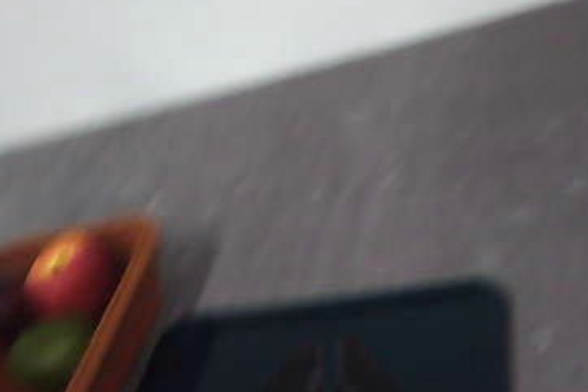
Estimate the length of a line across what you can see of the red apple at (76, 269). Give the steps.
Actual span ≈ 7.0 cm
Opposite edges: (52, 314), (95, 236)
Span in the image = √((95 − 52)² + (314 − 236)²) = 89 px
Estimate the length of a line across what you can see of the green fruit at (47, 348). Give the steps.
Actual span ≈ 5.4 cm
Opposite edges: (29, 386), (64, 317)
Span in the image = √((64 − 29)² + (386 − 317)²) = 77 px
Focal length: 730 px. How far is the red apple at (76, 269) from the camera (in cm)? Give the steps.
Distance from the camera = focal length × actual span ÷ span in the image = 730 × 7.0 ÷ 89 = 57.4 cm
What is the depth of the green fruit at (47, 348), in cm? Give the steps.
Distance from the camera = focal length × actual span ÷ span in the image = 730 × 5.4 ÷ 77 = 51.2 cm
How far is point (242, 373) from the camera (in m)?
0.51
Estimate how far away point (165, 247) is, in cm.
67.1
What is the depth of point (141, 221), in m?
0.59
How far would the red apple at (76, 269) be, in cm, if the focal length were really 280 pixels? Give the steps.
Distance from the camera = focal length × actual span ÷ span in the image = 280 × 7.0 ÷ 89 = 22.0 cm
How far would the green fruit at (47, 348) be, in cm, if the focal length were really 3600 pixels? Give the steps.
Distance from the camera = focal length × actual span ÷ span in the image = 3600 × 5.4 ÷ 77 = 252.5 cm
